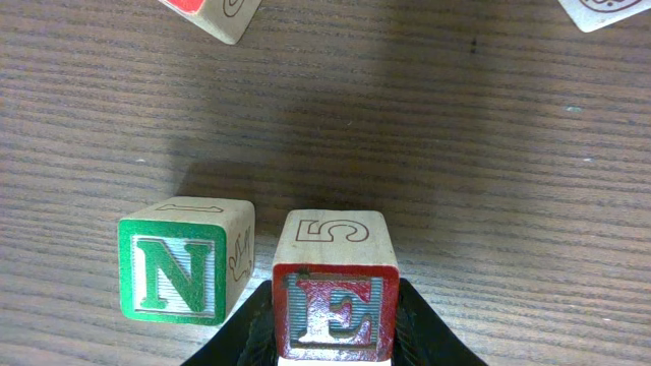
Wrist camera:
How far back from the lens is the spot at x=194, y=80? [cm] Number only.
11

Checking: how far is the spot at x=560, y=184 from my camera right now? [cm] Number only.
11

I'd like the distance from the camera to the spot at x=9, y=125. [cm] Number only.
11

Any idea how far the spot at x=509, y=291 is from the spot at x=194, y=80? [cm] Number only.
13

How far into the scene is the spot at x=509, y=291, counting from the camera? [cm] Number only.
12

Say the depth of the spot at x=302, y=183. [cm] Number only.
11

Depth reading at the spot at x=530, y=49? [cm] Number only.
10

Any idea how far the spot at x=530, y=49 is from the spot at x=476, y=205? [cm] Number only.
5

